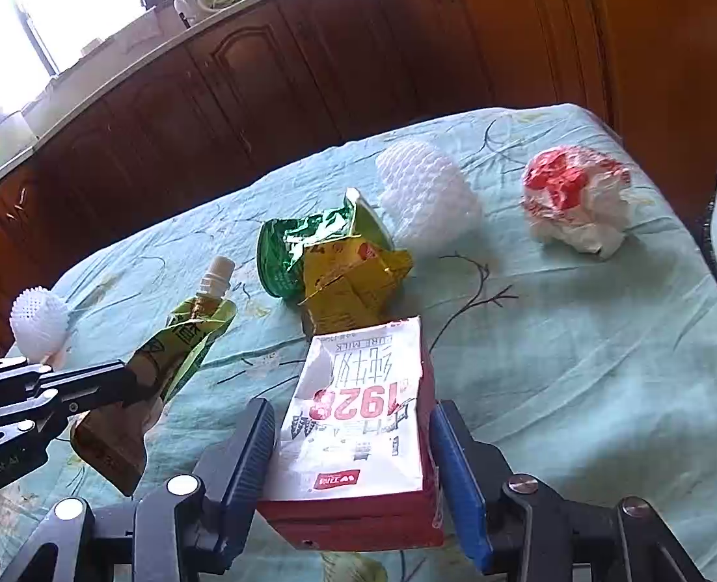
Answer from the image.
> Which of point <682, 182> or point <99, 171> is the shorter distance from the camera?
point <682, 182>
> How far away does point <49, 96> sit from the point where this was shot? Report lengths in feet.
approximately 4.4 feet
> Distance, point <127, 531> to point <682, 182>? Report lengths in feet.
approximately 2.8 feet
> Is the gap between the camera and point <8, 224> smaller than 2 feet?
nope
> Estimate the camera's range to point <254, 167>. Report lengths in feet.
approximately 4.8 feet
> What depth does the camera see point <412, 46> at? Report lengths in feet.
approximately 4.0 feet
